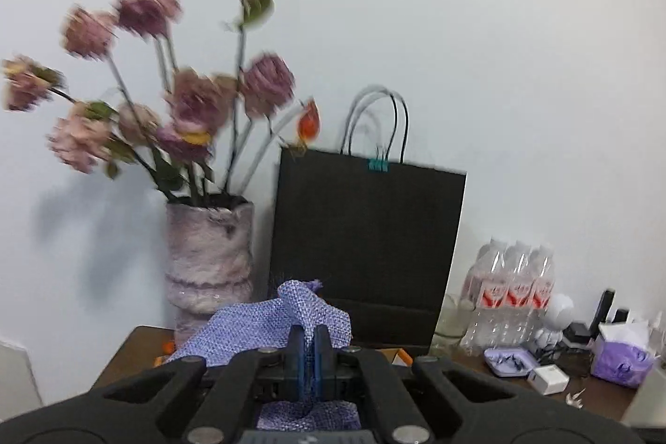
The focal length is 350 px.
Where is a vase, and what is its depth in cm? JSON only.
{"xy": [209, 274], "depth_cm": 45.0}
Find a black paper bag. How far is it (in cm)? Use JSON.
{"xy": [371, 228], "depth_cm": 47.2}
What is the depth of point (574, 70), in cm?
50.4
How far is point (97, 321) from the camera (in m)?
0.599
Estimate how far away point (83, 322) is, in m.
0.598
